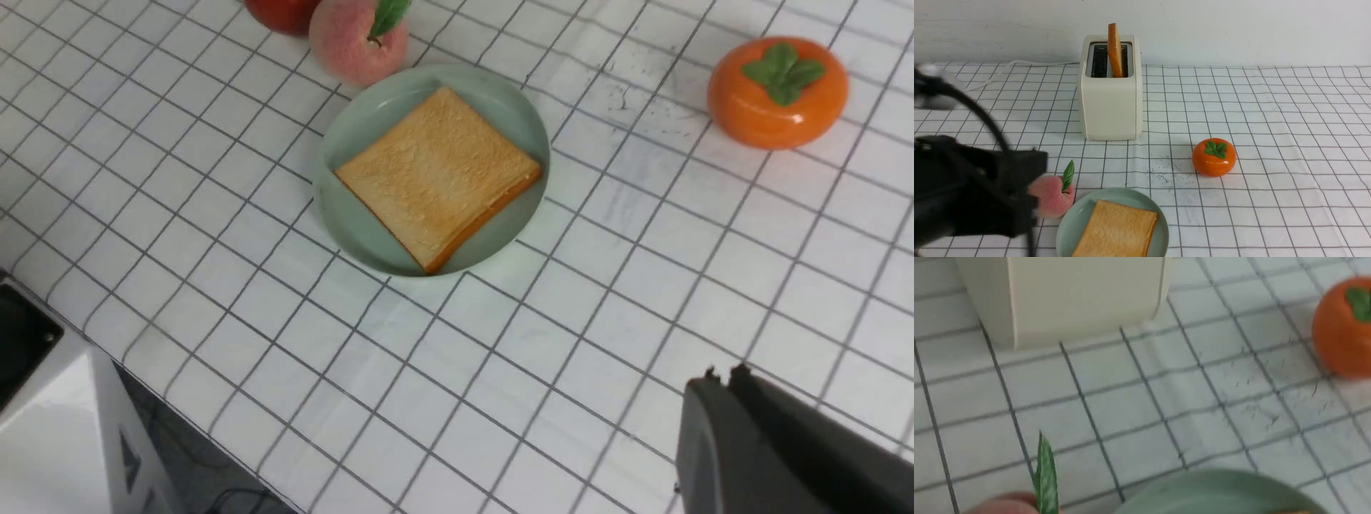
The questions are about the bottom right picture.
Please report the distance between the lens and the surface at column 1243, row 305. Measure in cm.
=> 58.1 cm
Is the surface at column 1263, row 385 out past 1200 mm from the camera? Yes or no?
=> No
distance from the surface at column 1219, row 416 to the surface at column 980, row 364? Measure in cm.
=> 17.9 cm
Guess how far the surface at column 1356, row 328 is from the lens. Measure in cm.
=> 47.8 cm
